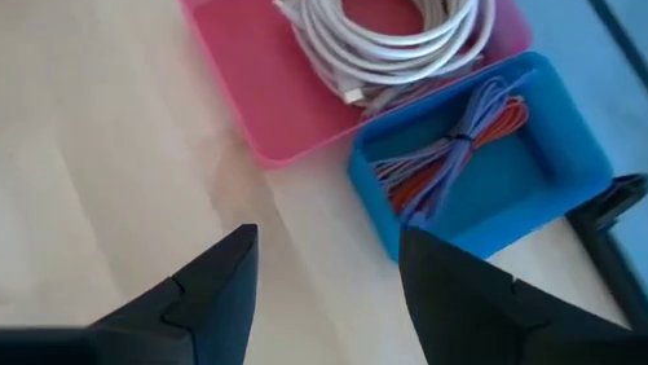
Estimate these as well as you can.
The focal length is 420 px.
For this image, determine the depth of pixel (268, 104). 0.366 m
What depth does the camera see pixel (445, 309) at? 0.084 m
Say the depth of pixel (449, 258). 0.087 m
I wonder if pixel (506, 298) is further away from the camera than pixel (433, 42). nope
Is pixel (283, 209) less than 0.5 m out from the lens? yep
quick q: pixel (389, 163) under 0.21 m from the cam? nope
I'm wondering how far pixel (268, 104) is from pixel (433, 42). 0.145 m
how far pixel (283, 209) from pixel (449, 258) 0.273 m
